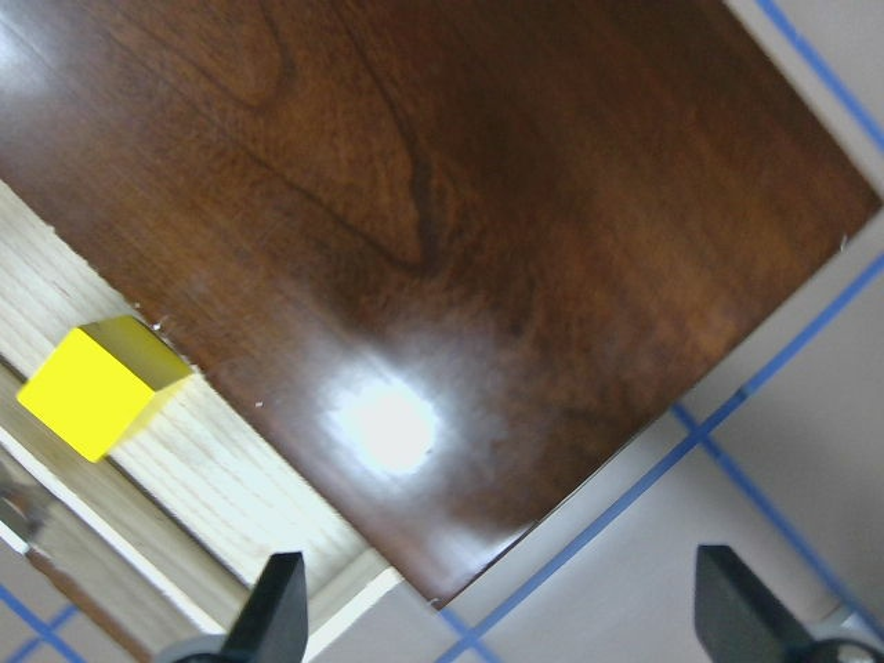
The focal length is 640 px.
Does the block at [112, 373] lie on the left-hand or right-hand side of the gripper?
left
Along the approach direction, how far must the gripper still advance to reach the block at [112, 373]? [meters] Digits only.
0.209
